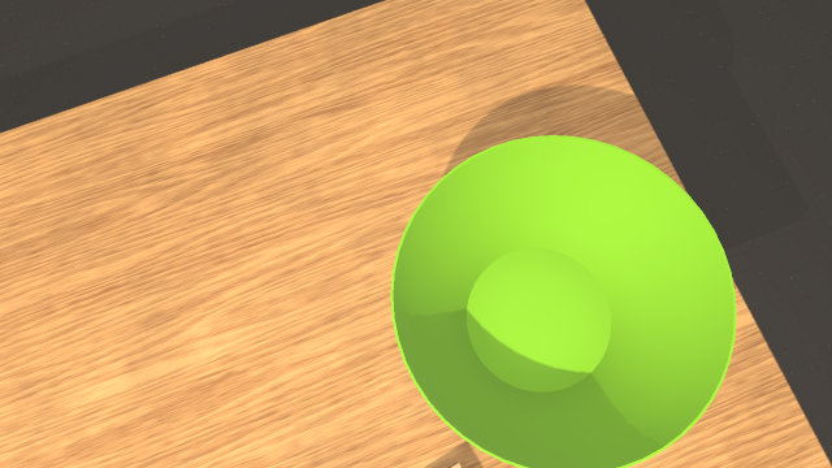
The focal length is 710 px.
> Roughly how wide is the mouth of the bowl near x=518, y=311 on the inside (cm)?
23.7
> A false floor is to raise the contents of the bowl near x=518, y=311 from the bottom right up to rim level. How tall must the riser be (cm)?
10.3
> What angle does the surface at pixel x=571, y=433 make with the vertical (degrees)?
30
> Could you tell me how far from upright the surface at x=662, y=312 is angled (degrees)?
31
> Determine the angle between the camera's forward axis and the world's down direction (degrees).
16
